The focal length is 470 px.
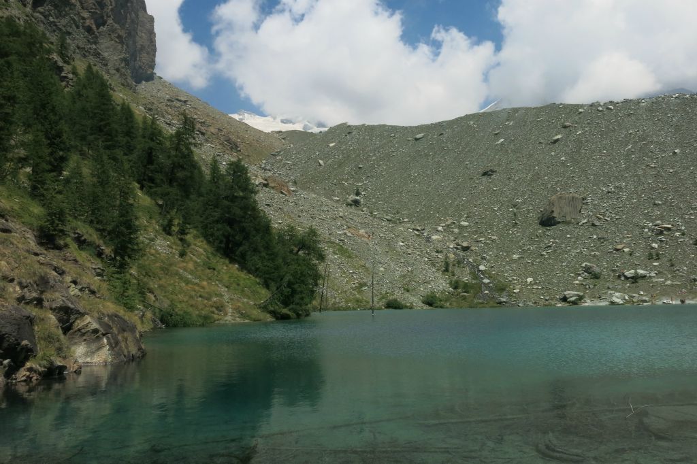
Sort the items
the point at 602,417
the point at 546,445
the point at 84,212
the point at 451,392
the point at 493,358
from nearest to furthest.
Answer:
1. the point at 546,445
2. the point at 602,417
3. the point at 451,392
4. the point at 493,358
5. the point at 84,212

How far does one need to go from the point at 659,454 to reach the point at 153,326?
43267 millimetres

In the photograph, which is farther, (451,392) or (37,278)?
(37,278)

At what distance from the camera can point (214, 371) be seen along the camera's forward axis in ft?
79.7

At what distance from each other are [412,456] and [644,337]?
30.0 meters

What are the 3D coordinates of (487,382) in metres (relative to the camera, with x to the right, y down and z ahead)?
(6.21, 6.69, 21.16)

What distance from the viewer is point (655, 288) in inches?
2975

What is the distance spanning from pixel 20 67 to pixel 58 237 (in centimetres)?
3411

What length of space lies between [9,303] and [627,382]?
26.3m

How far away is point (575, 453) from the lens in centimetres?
1235

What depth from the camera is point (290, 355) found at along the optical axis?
3039cm

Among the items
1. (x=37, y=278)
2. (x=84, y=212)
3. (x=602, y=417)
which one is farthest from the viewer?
(x=84, y=212)

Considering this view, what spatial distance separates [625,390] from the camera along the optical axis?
1911cm

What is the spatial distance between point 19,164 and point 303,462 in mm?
41223

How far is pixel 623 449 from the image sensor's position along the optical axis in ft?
41.1

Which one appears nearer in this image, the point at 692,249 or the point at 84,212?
the point at 84,212

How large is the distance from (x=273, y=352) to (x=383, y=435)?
1892 centimetres

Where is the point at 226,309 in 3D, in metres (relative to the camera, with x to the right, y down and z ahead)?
(-14.53, 9.27, 56.41)

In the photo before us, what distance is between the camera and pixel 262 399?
18.8 meters

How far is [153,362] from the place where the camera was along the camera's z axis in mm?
26641

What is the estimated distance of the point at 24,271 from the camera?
22.4 metres

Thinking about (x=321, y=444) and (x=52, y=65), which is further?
(x=52, y=65)

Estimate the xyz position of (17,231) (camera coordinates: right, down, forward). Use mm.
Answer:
(-19588, -20, 28062)
